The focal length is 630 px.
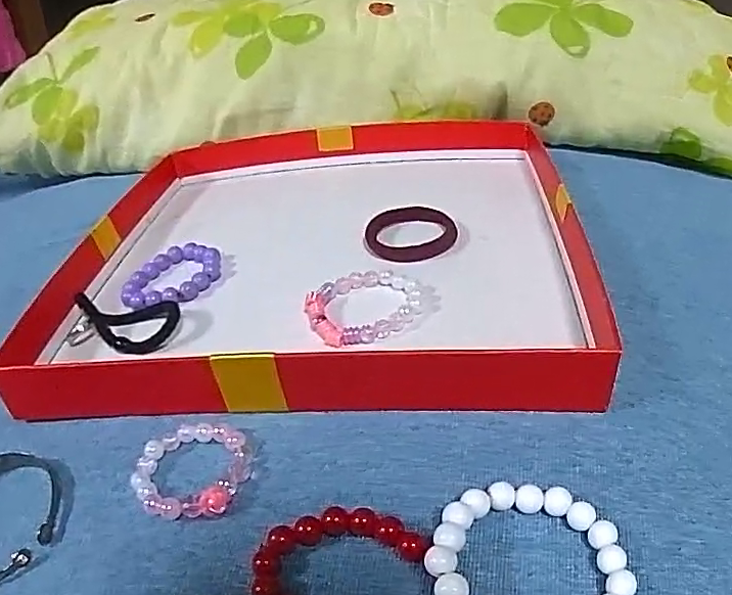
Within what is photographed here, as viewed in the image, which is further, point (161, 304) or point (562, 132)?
point (562, 132)

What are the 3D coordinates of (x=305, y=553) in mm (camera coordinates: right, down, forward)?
(-20, 81, 188)

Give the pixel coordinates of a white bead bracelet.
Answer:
(534,578)

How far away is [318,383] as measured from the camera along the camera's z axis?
23.2 cm

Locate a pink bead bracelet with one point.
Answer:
(196, 468)

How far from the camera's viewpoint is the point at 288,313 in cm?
29.6

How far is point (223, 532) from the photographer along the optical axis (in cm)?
19.9

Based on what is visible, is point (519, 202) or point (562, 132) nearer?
point (519, 202)

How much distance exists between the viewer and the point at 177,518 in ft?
0.672

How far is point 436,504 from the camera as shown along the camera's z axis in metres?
0.199

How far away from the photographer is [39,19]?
3.017 feet

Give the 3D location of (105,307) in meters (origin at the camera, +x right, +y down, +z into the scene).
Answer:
(-0.141, -0.001, 0.326)

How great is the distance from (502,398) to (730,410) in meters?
0.101

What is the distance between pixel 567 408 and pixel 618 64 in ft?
1.035

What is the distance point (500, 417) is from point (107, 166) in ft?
1.460

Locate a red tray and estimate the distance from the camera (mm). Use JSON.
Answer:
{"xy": [404, 400], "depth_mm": 234}

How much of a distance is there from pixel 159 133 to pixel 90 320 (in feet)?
0.821

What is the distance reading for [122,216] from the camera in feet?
1.277

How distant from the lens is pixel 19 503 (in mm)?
220

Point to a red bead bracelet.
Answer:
(345, 592)
